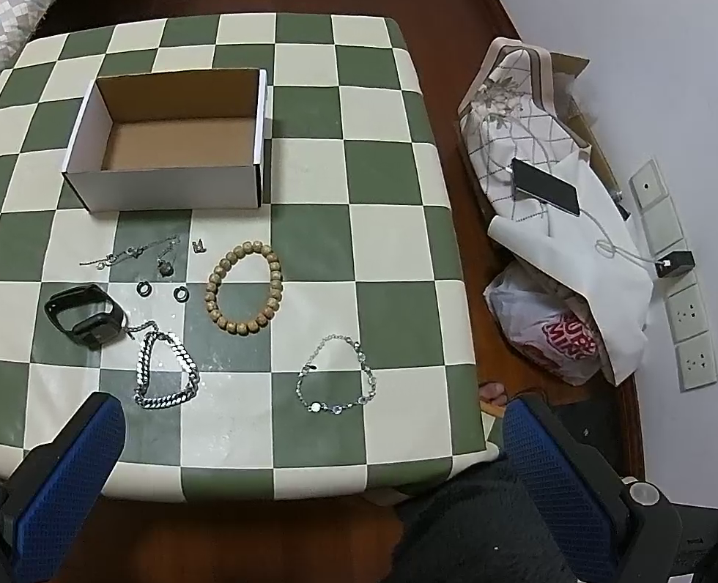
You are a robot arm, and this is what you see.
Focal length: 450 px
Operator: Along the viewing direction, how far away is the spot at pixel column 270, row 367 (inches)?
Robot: 14.0 in from the camera.
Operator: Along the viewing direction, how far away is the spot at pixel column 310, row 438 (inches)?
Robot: 13.4 in from the camera.
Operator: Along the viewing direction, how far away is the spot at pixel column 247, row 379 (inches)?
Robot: 13.7 in from the camera.
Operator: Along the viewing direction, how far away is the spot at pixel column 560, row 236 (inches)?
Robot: 27.8 in from the camera.
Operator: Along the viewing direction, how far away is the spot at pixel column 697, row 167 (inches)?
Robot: 23.6 in from the camera.
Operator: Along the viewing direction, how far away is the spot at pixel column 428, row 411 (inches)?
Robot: 14.3 in from the camera.
